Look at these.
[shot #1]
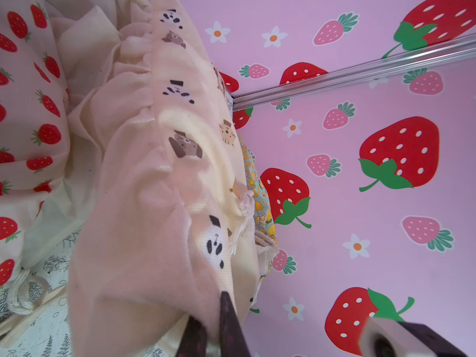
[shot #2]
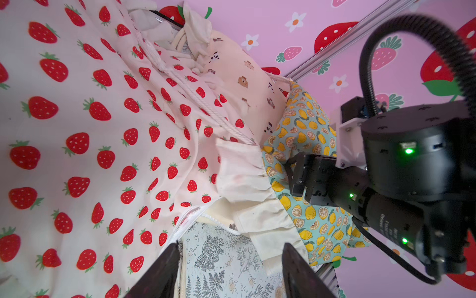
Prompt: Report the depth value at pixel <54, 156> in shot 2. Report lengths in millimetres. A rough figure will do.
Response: about 135 mm

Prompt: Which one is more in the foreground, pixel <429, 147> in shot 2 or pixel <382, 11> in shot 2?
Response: pixel <429, 147> in shot 2

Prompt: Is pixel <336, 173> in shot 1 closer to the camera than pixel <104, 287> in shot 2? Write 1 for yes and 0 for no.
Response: 0

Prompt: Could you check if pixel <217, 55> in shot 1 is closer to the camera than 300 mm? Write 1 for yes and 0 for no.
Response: 0

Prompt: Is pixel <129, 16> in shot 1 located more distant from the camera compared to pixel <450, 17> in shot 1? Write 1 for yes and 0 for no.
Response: 0

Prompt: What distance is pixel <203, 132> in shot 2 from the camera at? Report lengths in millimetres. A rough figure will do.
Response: about 248 mm

